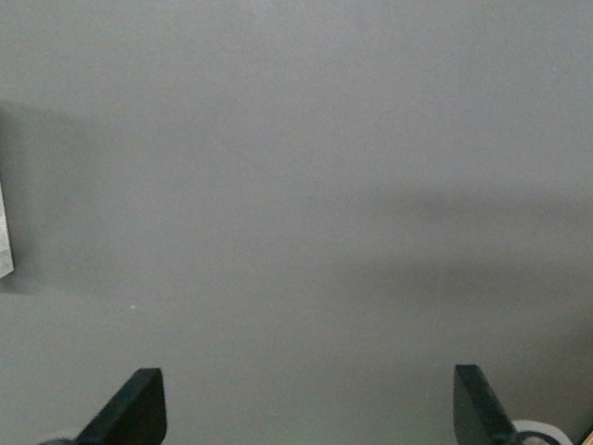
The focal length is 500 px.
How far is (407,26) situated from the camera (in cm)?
49.7

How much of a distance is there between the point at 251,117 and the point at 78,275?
0.992 ft

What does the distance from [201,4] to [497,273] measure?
17.46 inches

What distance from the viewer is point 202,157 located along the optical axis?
0.574m

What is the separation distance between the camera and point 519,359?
0.595 meters

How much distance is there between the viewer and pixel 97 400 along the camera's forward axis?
705 mm

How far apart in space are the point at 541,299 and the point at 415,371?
0.178m

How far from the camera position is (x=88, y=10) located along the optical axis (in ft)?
1.778

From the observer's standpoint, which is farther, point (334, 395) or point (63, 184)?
point (334, 395)

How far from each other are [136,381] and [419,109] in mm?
449

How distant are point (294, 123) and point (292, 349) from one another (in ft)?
0.936

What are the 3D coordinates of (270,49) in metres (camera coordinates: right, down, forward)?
(-0.027, -0.184, 0.525)

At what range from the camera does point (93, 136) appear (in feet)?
1.920

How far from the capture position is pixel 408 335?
1.992 feet

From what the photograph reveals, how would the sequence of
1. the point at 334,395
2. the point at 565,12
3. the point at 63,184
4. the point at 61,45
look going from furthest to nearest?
the point at 334,395, the point at 63,184, the point at 61,45, the point at 565,12

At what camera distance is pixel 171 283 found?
63.1cm

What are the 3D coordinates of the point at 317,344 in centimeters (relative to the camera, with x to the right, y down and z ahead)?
(2.8, 15.4, 62.9)

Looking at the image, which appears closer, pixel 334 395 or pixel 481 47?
pixel 481 47

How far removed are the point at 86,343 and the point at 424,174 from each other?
48.6cm

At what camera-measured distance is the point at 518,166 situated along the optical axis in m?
0.524

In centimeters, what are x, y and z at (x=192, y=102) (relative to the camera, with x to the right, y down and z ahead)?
(-11.4, -13.2, 55.6)

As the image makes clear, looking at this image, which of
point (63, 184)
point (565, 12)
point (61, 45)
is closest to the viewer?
point (565, 12)

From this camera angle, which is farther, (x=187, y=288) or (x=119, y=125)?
(x=187, y=288)
